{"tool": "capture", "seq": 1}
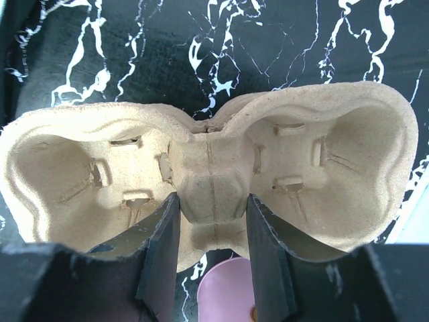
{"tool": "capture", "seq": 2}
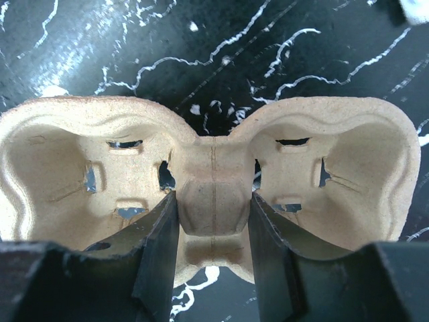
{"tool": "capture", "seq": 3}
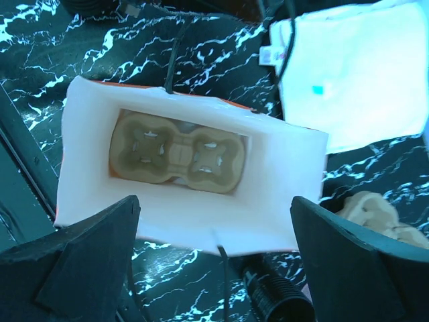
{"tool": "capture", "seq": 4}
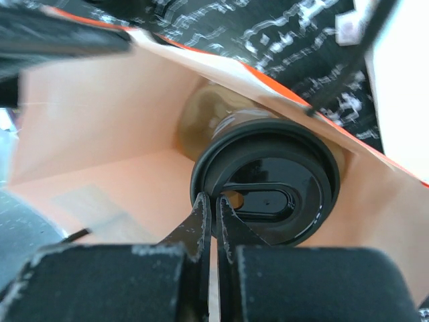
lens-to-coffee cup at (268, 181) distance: 14.0 centimeters
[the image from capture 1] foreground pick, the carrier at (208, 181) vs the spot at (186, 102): the carrier at (208, 181)
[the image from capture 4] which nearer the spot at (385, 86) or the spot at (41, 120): the spot at (41, 120)
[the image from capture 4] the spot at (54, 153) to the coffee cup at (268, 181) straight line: 14.7 centimeters
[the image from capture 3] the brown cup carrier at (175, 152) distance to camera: 42.8 centimeters
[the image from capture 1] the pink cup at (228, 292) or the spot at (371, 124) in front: the spot at (371, 124)
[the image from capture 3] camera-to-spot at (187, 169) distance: 44.1 centimeters
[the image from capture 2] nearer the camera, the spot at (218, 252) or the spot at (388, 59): the spot at (218, 252)
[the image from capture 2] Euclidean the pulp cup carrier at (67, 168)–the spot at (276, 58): 14.0 centimeters
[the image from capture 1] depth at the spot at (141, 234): 8.8 centimeters
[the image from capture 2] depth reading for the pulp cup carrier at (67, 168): 14.8 centimeters
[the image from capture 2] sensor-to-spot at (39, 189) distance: 13.3 centimeters
